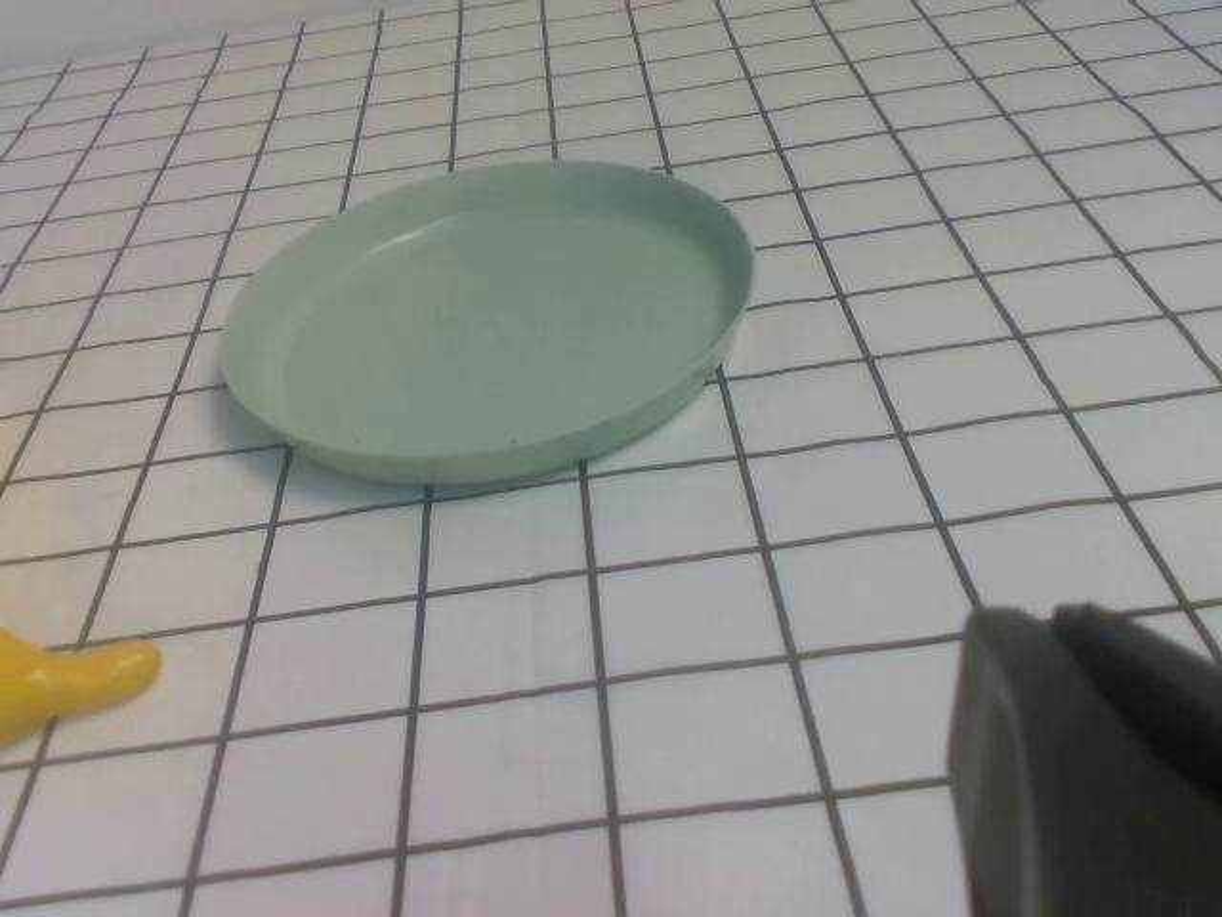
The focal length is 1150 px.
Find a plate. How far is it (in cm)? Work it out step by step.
Pixel: (493, 323)
Edges: (223, 360), (749, 288)
Span in pixels = √((749 − 223)² + (360 − 288)²) = 531 px
Physical span ≈ 18.5 cm
Distance = focal length × physical span ÷ span in pixels = 1150 × 18.5 ÷ 531 = 40.1 cm
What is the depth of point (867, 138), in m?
0.505
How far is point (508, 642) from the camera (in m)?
0.319
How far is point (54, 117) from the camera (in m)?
0.629
